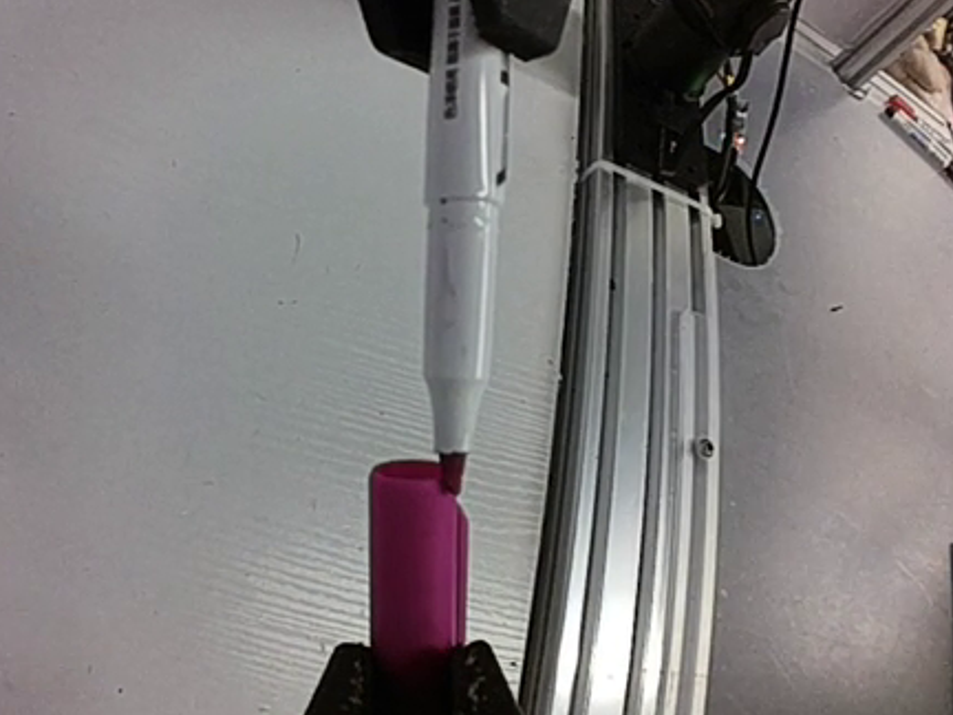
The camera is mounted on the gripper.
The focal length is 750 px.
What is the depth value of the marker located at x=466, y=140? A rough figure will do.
From the viewpoint of this photo, the marker located at x=466, y=140 is 3 in away.
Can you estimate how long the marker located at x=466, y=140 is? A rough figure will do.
End to end, the marker located at x=466, y=140 spans about 2 in.
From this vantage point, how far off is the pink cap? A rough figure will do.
The pink cap lies at roughly 3 in from the camera.
